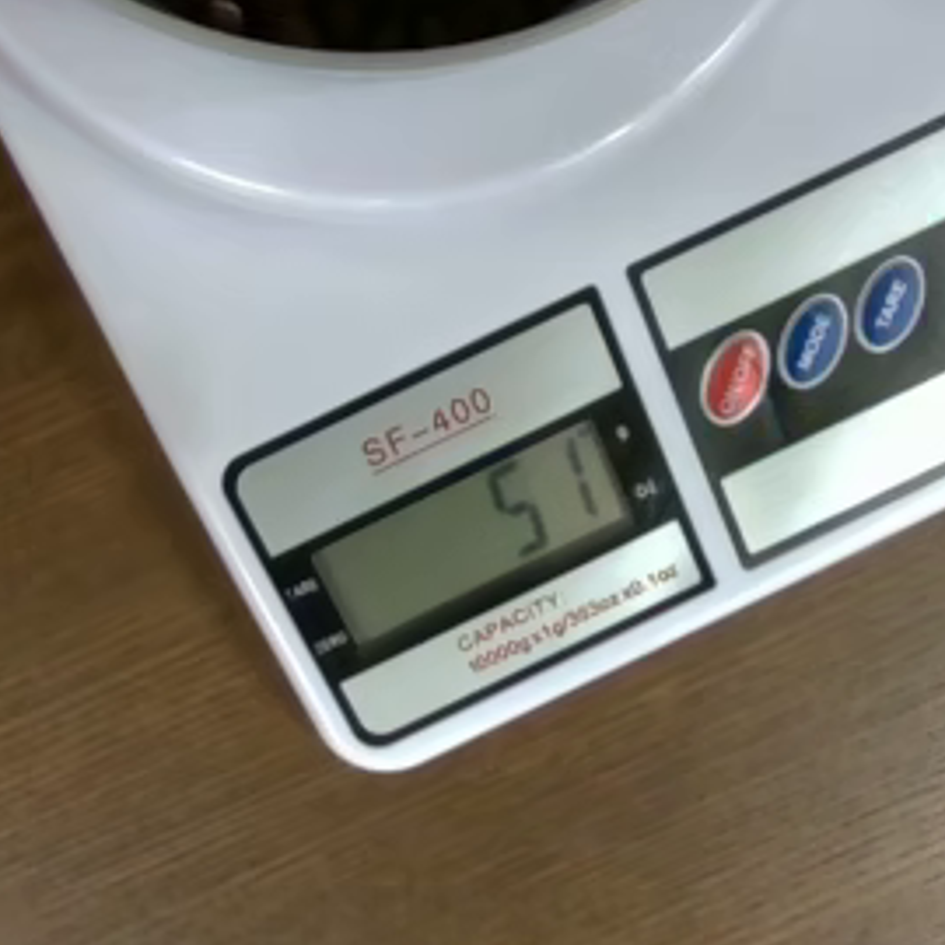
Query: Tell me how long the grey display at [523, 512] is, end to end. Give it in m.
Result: 0.051
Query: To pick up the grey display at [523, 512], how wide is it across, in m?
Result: 0.017
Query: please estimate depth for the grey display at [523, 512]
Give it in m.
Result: 0.190
